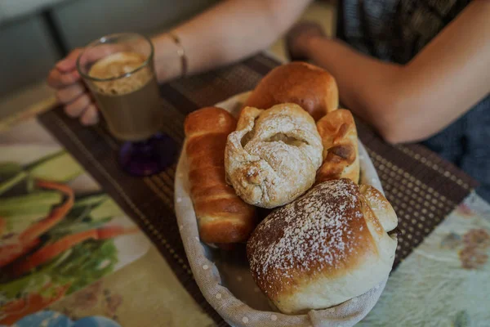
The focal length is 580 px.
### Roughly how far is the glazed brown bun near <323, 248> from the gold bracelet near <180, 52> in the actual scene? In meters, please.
0.332

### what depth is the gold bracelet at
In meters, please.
0.641

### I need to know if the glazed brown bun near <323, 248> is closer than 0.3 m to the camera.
no

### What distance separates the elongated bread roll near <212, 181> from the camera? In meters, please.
0.441

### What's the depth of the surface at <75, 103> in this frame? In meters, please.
0.617

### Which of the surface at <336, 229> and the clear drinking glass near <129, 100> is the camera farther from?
clear drinking glass near <129, 100>

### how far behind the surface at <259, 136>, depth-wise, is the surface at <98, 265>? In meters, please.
0.070

